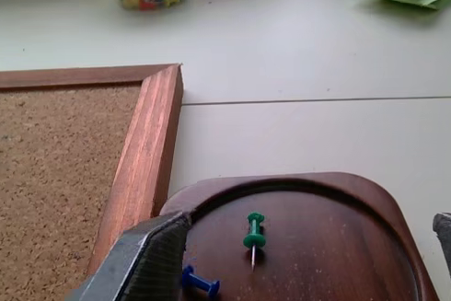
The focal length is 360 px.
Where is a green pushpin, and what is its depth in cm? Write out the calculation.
Position in the image: (254, 239)
Endpoints: (254, 212), (254, 266)
Size in pixels = 266 − 212 = 54 px
True size ≈ 2.1 cm
Distance from the camera = focal length × true size / size in pixels = 360 × 2.1 / 54 = 14.0 cm
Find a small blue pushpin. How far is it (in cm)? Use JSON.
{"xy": [191, 279], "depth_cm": 12.4}
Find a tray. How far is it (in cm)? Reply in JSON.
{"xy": [341, 270], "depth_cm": 13.1}
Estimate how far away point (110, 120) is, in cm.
18.3
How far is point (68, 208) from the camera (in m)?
0.14
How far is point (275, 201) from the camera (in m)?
0.15
